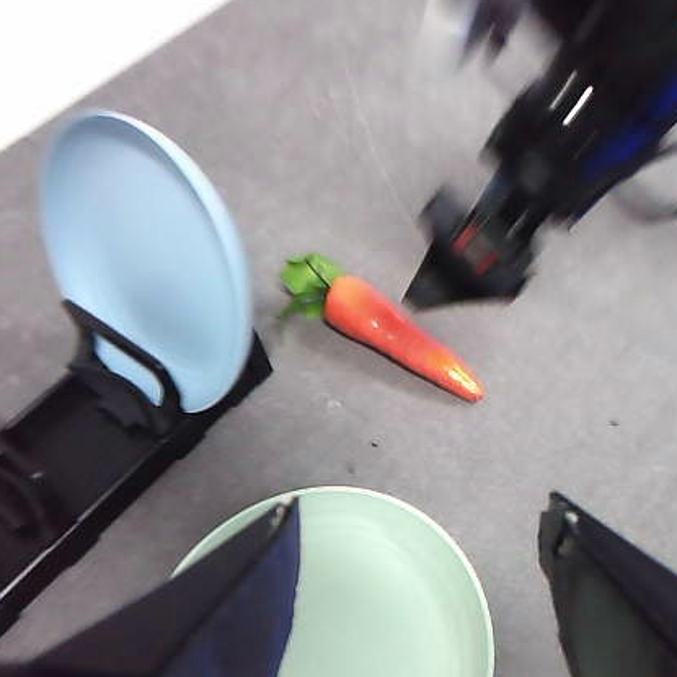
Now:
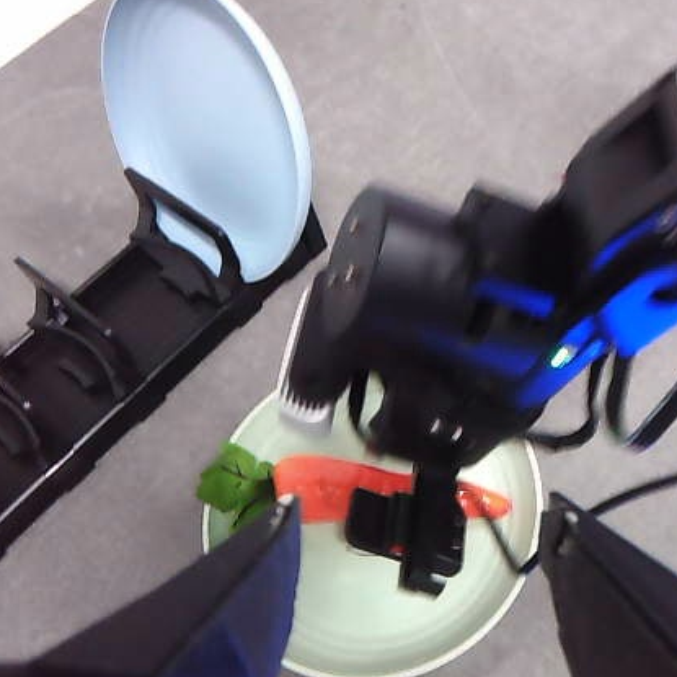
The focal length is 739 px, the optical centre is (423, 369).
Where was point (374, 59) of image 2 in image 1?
[321, 183]
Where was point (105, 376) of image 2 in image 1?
[33, 518]
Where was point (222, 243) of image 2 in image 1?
[161, 375]
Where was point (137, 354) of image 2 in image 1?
[72, 490]
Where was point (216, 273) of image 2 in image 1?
[155, 403]
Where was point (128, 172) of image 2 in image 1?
[64, 302]
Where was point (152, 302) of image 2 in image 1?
[88, 434]
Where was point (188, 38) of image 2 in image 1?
[129, 175]
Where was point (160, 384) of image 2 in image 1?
[94, 524]
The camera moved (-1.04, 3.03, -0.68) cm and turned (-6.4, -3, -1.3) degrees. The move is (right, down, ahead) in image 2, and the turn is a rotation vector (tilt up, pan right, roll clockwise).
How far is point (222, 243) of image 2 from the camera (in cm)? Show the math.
Same point in image 1: (161, 375)
Lens distortion: small
Corrected for the turn = (161, 375) rotated by (6.4, 3, 1.3) degrees = (203, 287)
Disparity in y = 287 - 243 = 44 px
Pixels from centre = 287 - 369 = -82 px
Depth = (focal length * move down - pixels from centre * move ahead) / disparity = (739 * 3.03 - (-82) * (-0.68)) / 44 = (2239.17 - 55.76) / 44 = 2183.41 / 44 = 49.6 cm
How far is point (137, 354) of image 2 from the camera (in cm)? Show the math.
Same point in image 1: (72, 490)
Lens distortion: small
Corrected for the turn = (72, 490) rotated by (6.4, 3, 1.3) degrees = (120, 397)
Disparity in y = 397 - 354 = 43 px
Pixels from centre = 397 - 369 = 28 px
Depth = (focal length * move down - pixels from centre * move ahead) / disparity = (739 * 3.03 - 28 * (-0.68)) / 43 = (2239.17 - (-19.04)) / 43 = 2258.21 / 43 = 52.5 cm
